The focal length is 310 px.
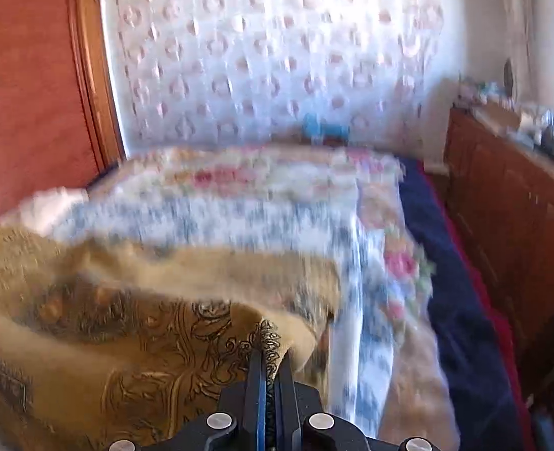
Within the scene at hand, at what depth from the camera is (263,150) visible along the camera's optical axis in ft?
5.009

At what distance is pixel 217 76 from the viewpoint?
200.8 cm

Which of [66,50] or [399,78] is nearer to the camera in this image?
[66,50]

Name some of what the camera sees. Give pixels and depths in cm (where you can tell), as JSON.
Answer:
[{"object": "blue-flowered bedspread", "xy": [271, 239]}, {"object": "wooden counter", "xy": [550, 219]}, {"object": "dark blue blanket", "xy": [448, 290], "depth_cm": 69.2}]

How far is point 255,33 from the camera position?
1.827 m

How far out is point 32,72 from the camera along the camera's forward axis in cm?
86.3

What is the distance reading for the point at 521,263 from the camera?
105.9 centimetres

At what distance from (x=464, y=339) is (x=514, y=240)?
900mm

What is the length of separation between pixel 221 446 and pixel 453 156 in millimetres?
2189

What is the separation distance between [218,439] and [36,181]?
131.5 centimetres

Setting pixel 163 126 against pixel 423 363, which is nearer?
pixel 423 363

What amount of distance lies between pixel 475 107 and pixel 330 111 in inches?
37.71

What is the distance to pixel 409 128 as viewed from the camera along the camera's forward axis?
78.36 inches

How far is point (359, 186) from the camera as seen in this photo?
1.212m

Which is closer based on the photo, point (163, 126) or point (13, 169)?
point (13, 169)

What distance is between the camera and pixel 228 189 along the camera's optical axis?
120.6 cm

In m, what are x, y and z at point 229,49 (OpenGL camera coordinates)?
(-0.303, 1.207, -1.896)

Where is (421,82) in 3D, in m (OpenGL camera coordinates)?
(0.945, 0.988, -1.809)
